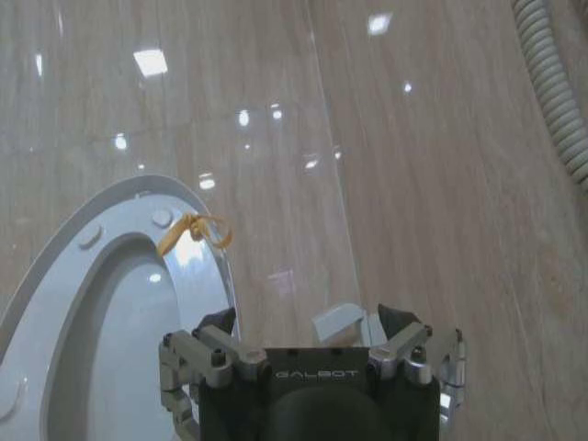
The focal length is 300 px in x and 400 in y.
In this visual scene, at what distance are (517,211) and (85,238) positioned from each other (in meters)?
0.624

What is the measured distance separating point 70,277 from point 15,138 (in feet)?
1.842

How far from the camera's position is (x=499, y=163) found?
27.1cm

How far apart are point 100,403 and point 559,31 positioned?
2.178 ft

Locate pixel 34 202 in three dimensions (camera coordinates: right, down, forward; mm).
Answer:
(-697, -46, 795)

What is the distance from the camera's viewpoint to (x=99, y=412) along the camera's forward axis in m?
0.484

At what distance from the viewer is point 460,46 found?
30.3 centimetres

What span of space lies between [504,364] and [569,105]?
0.192 meters

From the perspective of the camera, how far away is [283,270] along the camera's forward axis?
812 millimetres

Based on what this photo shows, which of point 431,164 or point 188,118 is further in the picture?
point 188,118

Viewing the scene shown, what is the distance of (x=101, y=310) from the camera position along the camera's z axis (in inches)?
20.74

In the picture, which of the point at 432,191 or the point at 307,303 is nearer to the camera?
the point at 432,191

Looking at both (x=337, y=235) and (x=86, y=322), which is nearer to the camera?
(x=86, y=322)

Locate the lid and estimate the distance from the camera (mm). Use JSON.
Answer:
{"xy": [109, 294], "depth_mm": 535}

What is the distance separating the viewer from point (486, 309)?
311 millimetres

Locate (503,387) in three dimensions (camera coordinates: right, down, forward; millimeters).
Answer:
(213, 124, 300)

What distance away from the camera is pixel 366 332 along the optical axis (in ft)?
2.142

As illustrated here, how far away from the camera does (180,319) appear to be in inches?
17.93
